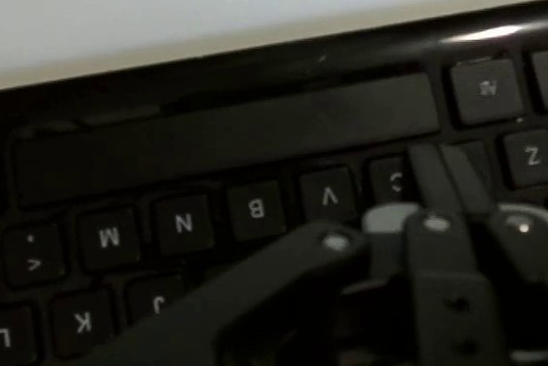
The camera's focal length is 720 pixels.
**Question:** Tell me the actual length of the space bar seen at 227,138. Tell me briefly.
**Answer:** It's about 110 mm long.

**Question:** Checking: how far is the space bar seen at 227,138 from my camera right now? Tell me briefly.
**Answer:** 189 mm, roughly.

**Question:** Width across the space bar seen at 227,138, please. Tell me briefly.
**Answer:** That'd be about 17 mm.

